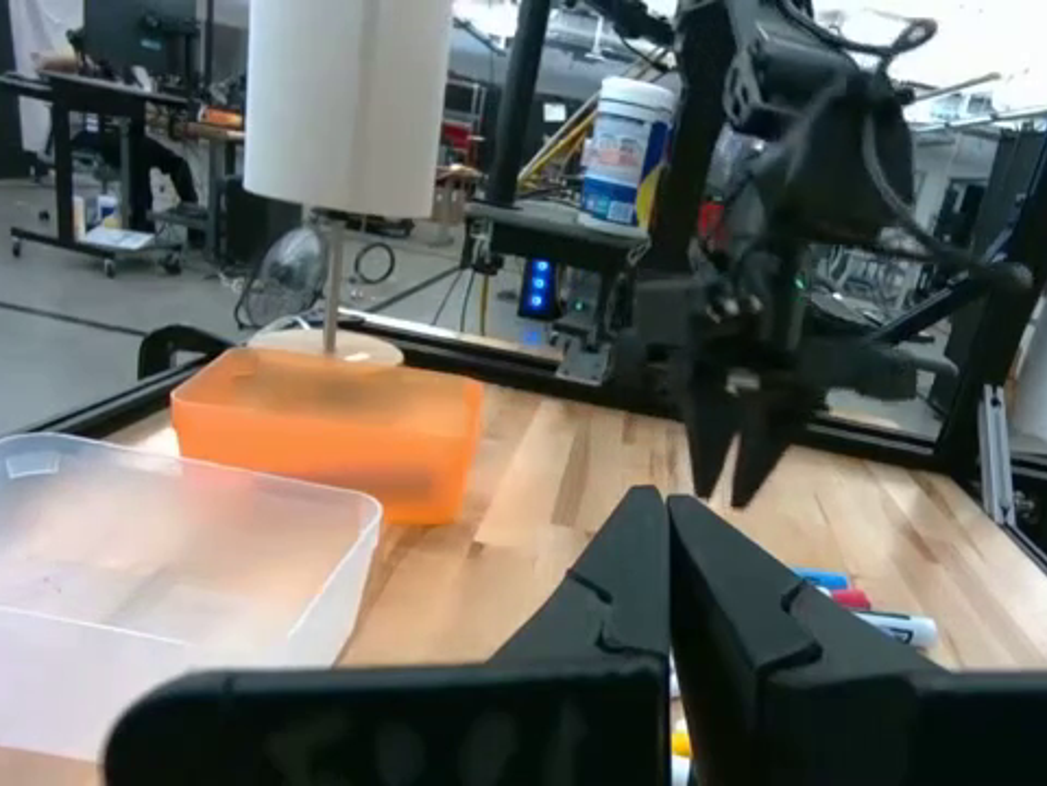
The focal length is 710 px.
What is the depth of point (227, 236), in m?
3.31
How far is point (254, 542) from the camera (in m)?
0.36
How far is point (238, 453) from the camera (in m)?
0.42
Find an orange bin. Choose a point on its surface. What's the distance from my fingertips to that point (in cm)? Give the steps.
Where the fingertips would meet: pixel (673, 523), depth ≈ 11.0 cm
Orange bin: pixel (380, 448), depth ≈ 43.1 cm
Forward = object depth - fingertip depth = 43.1 - 11.0 = 32.1 cm
Right of the fingertips ≈ -14.9 cm
Down from the fingertips ≈ 1.1 cm
Straight-line distance = √(forward² + right² + down²) = √(32.1² + (-14.9)² + 1.1²) = 35.4 cm
